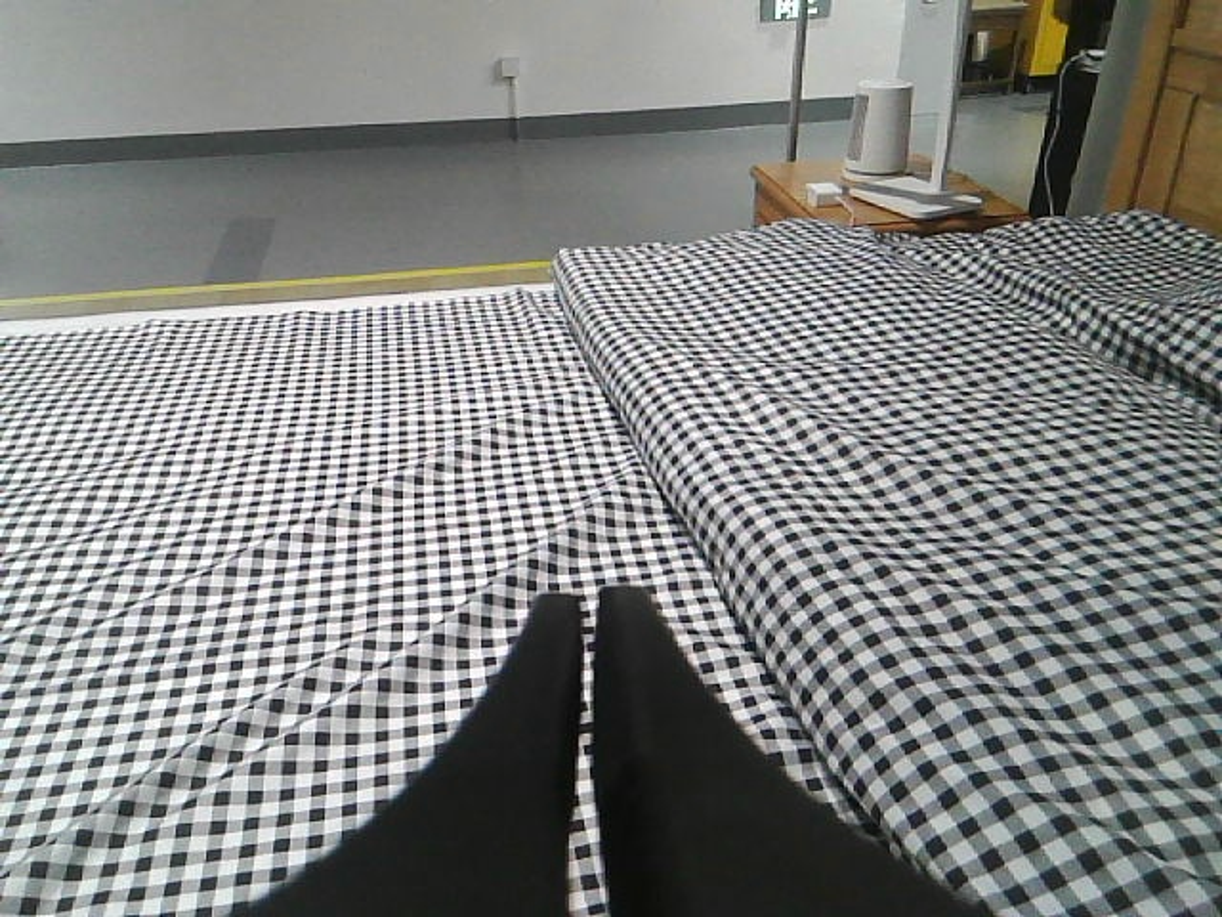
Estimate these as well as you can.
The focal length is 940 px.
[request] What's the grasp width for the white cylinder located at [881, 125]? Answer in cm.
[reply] 11.3 centimetres.
